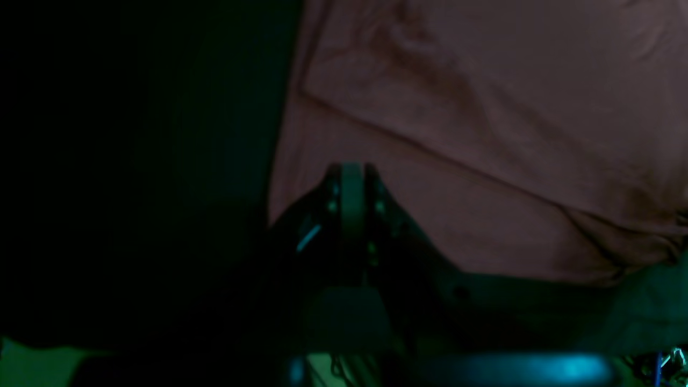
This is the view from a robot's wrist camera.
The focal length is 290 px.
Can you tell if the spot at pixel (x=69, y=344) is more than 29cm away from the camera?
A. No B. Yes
A. No
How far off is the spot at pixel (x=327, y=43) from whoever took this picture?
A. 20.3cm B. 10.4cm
A. 20.3cm
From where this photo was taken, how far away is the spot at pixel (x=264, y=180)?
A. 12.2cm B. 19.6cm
B. 19.6cm
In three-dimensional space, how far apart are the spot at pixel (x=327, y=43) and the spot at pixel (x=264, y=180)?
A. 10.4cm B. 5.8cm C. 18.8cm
A. 10.4cm
